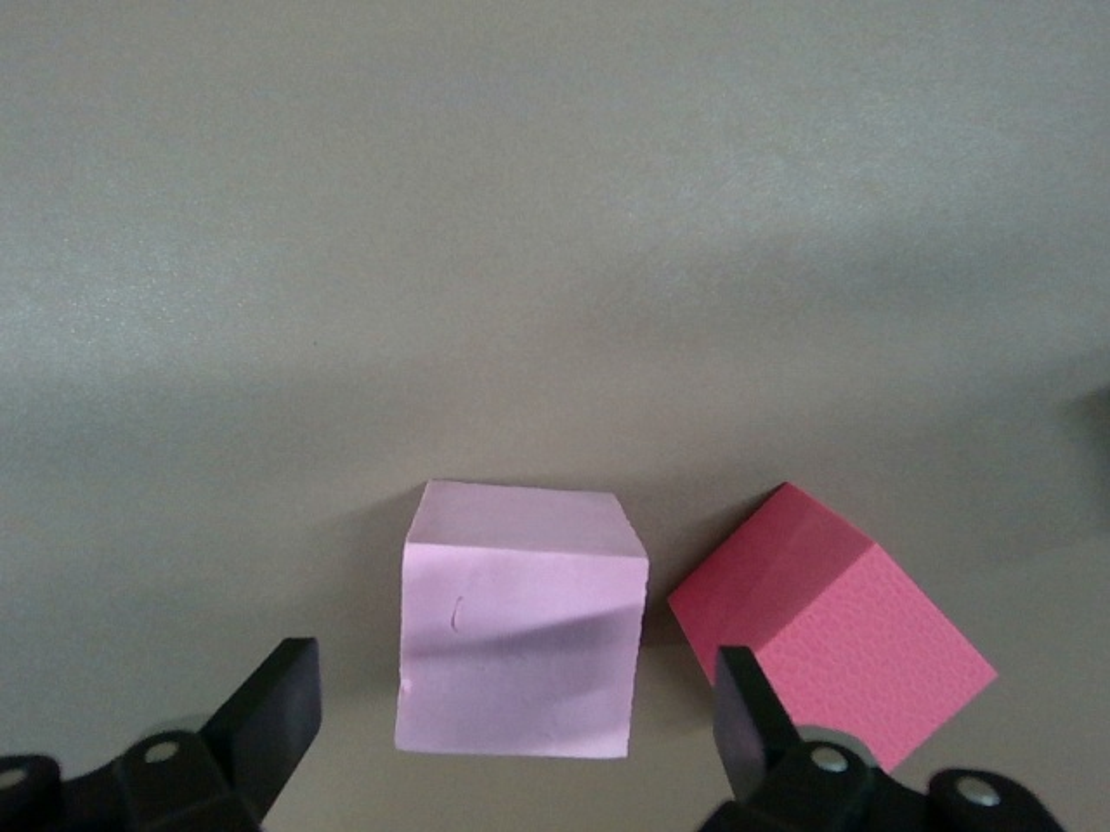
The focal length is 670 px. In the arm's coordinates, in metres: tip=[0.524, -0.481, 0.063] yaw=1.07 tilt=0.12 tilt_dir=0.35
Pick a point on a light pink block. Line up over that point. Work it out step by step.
Light pink block: at (522, 579)
Where the gripper would land: (517, 663)
Gap right in the picture: about 0.002 m
Gap up in the picture: about 0.023 m
Picture right, in the arm's axes = (cos(yaw), sin(yaw)) = (cos(1.07), sin(1.07)) = (0.480, 0.877)
Picture up, in the arm's axes = (-sin(yaw), cos(yaw)) = (-0.877, 0.480)
Move = gap right * picture right + gap up * picture up = 0.002 * (0.480, 0.877) + 0.023 * (-0.877, 0.480) = (-0.019, 0.013) m
Goal = tip + move = (0.524, -0.481) + (-0.019, 0.013) = (0.505, -0.468) m
Distance to move = sqrt((-0.019)^2 + 0.013^2) = 0.023 m
Lined up before moving (within 0.02 m)? 0.023 >= 0.02, so no
